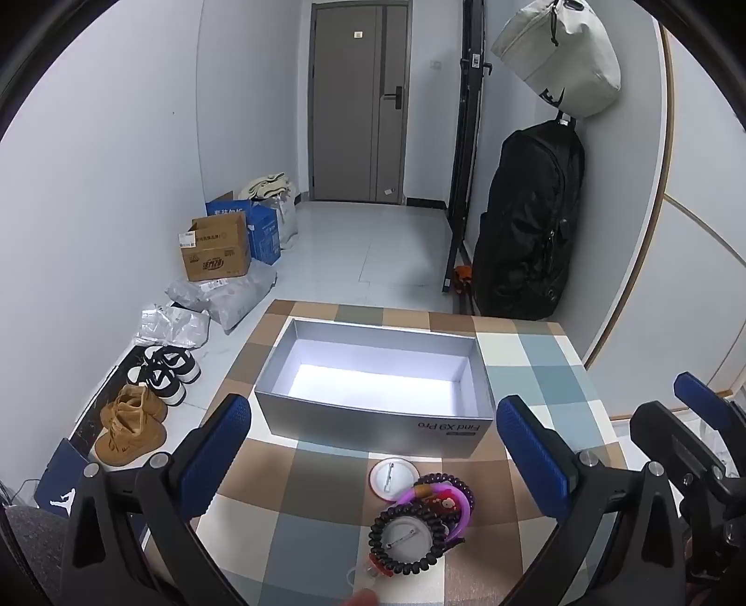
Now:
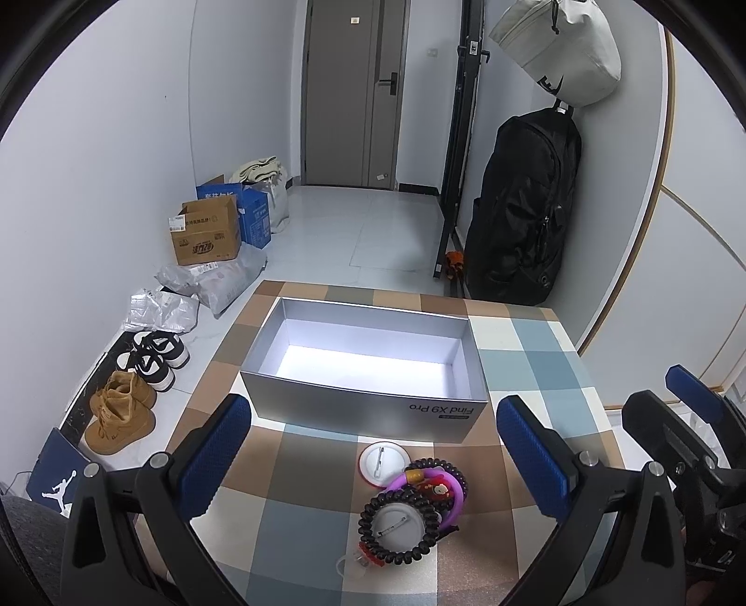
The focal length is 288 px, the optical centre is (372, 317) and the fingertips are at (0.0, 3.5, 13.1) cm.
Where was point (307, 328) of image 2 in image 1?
[318, 348]
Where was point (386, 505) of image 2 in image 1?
[395, 518]
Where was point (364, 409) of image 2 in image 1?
[374, 427]
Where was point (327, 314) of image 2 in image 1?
[338, 334]
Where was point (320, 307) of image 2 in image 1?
[331, 328]
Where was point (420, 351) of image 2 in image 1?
[428, 369]
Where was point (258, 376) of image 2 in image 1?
[271, 396]
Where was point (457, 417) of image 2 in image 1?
[464, 434]
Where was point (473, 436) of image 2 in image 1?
[479, 452]
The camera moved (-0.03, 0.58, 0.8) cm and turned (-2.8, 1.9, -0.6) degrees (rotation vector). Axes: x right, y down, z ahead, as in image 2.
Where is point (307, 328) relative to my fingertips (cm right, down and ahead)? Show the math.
In image 1: (318, 348)
Lens distortion: small
Without the rotation = (318, 348) rotated by (2.8, -1.9, 0.6) degrees = (308, 333)
Disparity in y = 333 − 328 = 5 px, too small to triangulate
Depth by eye ≈ 28.3 cm
Right of the camera = (x − centre x) × depth / focal length = (307 − 372) × 28.3 / 288 = -6.4 cm
Down from the camera = (y − centre y) × depth / focal length = (328 − 317) × 28.3 / 288 = 1.1 cm
From the fingertips = (right, down, depth) − fingertips = (-6.4, 1.1, 28.3) − (0.0, 3.5, 13.1) = (-6.4, -2.4, 15.2) cm
Between the fingers? no
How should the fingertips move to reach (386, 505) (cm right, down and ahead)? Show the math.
In image 1: (395, 518)
Lens distortion: too large to triangulate
Depth by eye ≈ 15.3 cm
Right of the camera ≈ 0.9 cm
Down from the camera ≈ 11.8 cm
From the fingertips = (right, down, depth) − fingertips = (0.9, 11.8, 15.3) − (0.0, 3.5, 13.1) = (0.9, 8.3, 2.2) cm
Between the fingers? no
